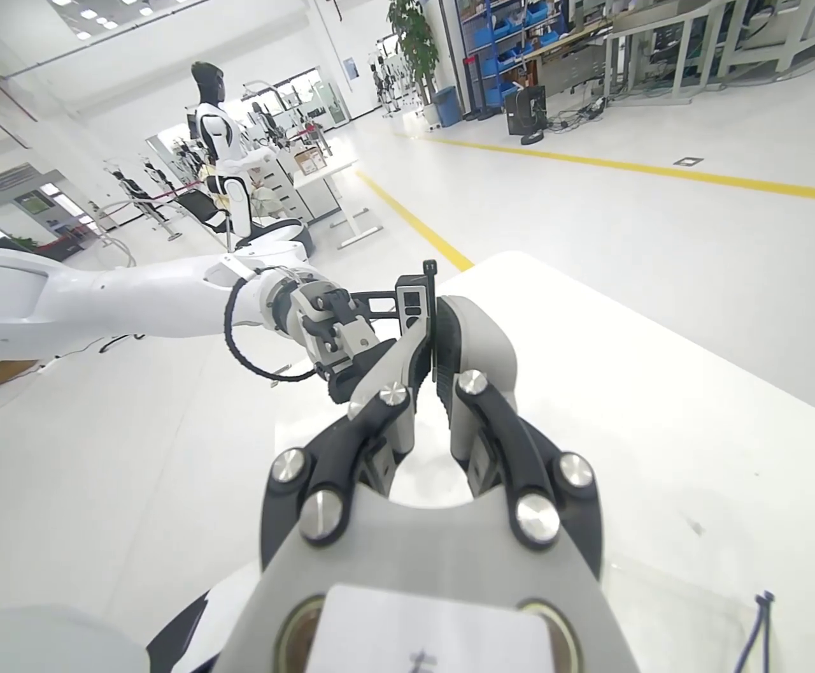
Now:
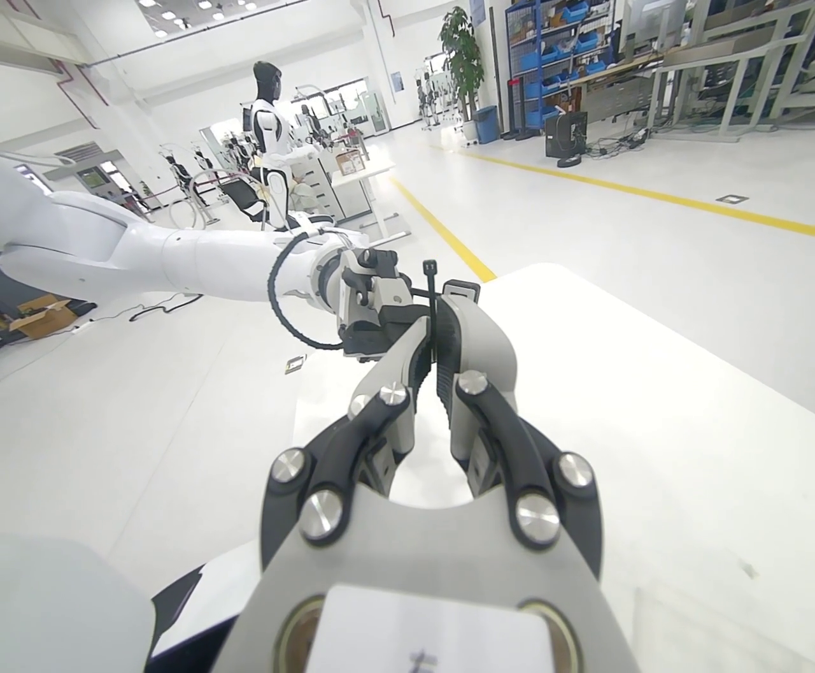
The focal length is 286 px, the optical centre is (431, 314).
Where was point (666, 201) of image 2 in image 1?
[627, 170]
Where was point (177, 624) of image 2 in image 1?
[187, 655]
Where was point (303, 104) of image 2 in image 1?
[254, 102]
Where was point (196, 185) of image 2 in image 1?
[151, 199]
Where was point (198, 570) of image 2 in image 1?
[203, 597]
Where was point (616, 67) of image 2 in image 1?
[568, 37]
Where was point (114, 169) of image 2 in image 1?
[57, 191]
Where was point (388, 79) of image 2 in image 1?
[341, 66]
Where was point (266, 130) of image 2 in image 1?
[215, 136]
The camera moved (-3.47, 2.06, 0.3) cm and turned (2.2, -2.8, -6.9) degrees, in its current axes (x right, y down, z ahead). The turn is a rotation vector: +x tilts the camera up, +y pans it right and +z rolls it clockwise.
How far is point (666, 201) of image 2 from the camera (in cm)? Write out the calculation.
In image 1: (627, 170)
Lens distortion: small
Without the rotation = (627, 170) rotated by (-2.2, 2.8, 6.9) degrees = (660, 204)
Shift in x = 660 - 666 = -6 px, too small to triangulate
Depth ≈ 205.0 cm
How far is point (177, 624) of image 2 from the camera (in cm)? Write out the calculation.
In image 1: (187, 655)
Lens distortion: too large to triangulate
Depth ≈ 53.2 cm
